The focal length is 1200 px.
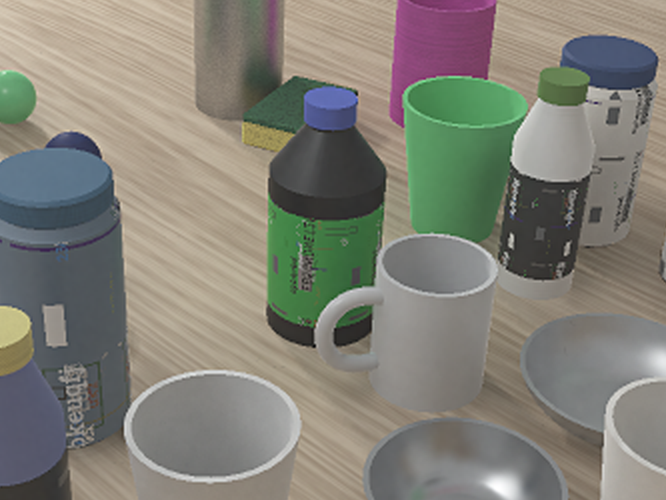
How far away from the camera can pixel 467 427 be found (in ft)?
2.020

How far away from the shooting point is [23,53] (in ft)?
3.585

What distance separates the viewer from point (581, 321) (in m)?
0.705

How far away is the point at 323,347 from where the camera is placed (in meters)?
0.653

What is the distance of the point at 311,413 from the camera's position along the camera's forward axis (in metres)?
0.665

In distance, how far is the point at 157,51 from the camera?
111.0 centimetres

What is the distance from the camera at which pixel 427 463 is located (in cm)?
61.3

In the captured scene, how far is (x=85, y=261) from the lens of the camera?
0.570 meters

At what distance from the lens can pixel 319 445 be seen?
2.104ft
